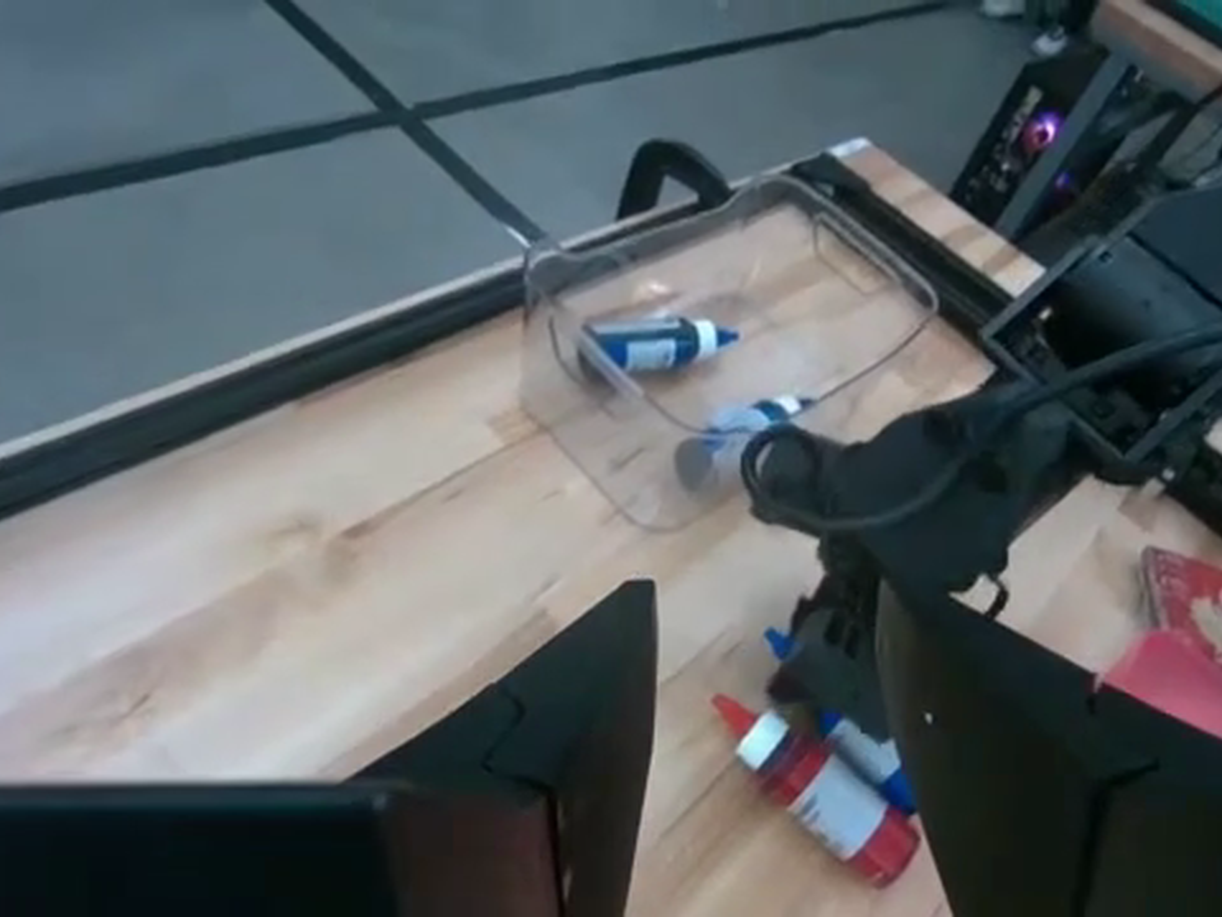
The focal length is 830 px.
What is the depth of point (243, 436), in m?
0.466
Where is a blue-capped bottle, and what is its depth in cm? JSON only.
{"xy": [706, 454], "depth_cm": 50.2}
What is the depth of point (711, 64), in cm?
299.2
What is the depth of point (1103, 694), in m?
0.072
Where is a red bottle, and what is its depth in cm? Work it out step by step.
Location: (813, 785)
Edges: (715, 695), (905, 868)
Apparent size = sqrt((905 - 715)^2 + (868 - 695)^2) = 257 px
Actual size ≈ 12.3 cm
Distance from the camera = focal length * actual size / apparent size = 830 * 12.3 / 257 = 39.7 cm
